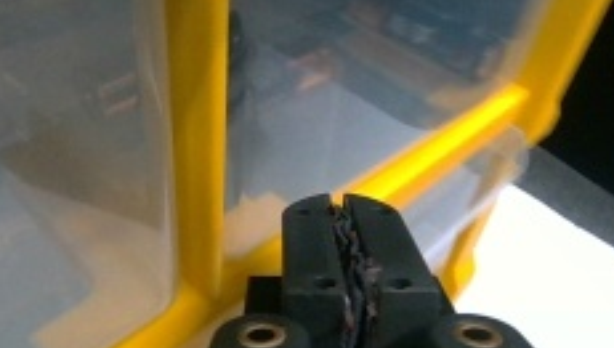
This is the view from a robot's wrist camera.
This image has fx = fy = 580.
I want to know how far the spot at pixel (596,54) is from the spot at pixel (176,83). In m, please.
1.261 m

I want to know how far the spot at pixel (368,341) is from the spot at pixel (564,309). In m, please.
0.360 m

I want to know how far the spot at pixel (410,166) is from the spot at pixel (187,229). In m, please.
0.073 m

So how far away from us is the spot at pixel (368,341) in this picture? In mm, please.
It's roughly 80 mm from the lens.

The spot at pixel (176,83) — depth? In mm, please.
78 mm.

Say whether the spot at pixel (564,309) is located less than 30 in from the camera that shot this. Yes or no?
yes

